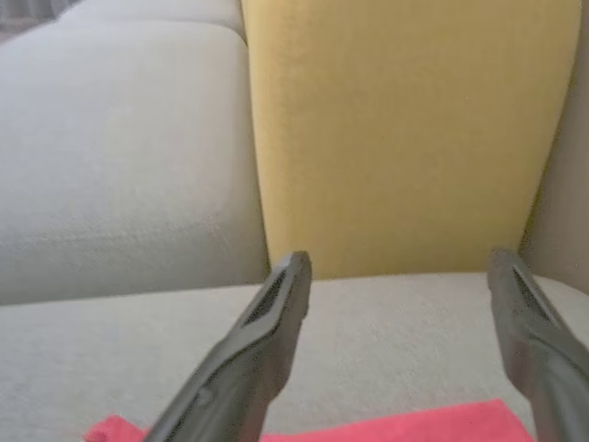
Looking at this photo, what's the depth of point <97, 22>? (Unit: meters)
1.30 m from the camera.

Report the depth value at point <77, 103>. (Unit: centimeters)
Somewhere near 74 cm.

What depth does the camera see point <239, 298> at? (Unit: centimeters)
Looks like 37 cm.

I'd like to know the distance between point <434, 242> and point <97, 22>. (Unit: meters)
Close to 1.19 m.

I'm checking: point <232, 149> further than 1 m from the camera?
No

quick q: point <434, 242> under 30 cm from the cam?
No

